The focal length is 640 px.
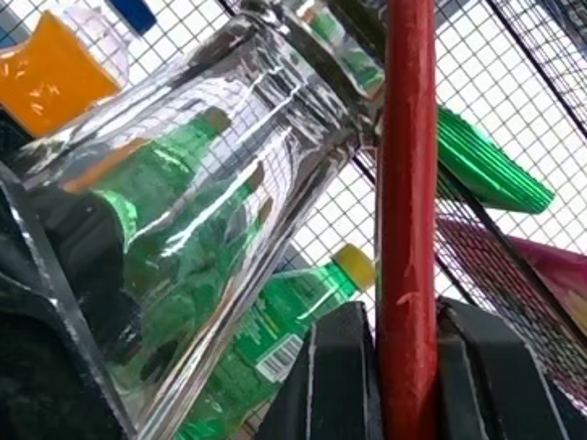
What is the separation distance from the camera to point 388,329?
0.068m

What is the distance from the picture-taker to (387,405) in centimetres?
6.6

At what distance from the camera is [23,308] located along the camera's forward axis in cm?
6.1

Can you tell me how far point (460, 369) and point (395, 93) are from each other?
0.032 m

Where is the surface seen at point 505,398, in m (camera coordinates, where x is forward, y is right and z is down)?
(0.065, 0.022, 0.019)

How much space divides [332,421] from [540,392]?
23mm

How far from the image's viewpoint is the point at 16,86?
33.4 cm

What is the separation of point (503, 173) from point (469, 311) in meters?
0.166

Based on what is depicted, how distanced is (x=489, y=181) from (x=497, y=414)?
7.39 inches

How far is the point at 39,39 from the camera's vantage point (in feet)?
1.117

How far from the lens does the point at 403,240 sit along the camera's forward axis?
0.070m

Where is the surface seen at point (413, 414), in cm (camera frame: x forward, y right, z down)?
(6.5, 1.3, 2.0)

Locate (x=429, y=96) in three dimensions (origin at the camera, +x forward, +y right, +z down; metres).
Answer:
(0.072, 0.015, -0.014)

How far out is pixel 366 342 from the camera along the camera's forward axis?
0.251 ft

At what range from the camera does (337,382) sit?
2.71 inches

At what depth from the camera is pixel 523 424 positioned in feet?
0.203
